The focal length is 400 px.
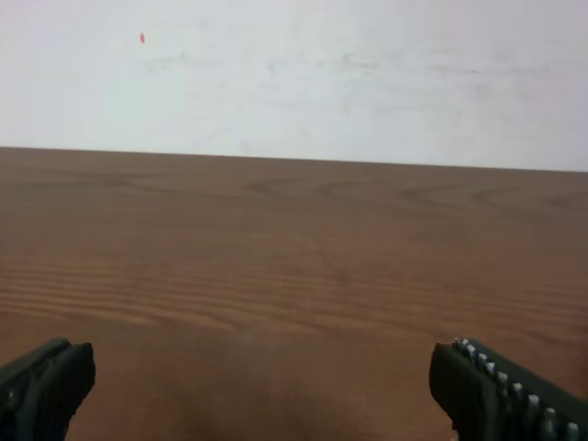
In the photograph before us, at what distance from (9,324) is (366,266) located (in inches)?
12.51

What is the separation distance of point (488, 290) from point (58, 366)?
378mm

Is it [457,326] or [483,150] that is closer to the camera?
[457,326]

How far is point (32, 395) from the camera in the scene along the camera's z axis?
75 mm

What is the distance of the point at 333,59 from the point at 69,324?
450 millimetres

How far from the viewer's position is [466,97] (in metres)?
0.58

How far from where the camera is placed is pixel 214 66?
1.791 feet

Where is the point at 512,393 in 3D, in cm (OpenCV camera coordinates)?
(4.1, 3.2, 7.7)

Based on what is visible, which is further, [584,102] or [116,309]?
[584,102]

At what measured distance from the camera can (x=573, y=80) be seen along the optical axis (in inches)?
22.41

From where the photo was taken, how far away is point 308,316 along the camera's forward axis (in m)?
0.34

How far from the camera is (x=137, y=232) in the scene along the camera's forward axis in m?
0.42

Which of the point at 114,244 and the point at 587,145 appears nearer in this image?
the point at 114,244

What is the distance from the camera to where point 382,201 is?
1.696 ft

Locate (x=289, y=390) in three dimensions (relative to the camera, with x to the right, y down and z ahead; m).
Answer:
(-0.003, 0.117, 0.275)

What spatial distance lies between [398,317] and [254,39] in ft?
1.31

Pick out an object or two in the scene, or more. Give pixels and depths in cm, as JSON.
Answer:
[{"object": "pale wall", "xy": [361, 74], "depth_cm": 55.6}]

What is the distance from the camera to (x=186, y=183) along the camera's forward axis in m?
0.53
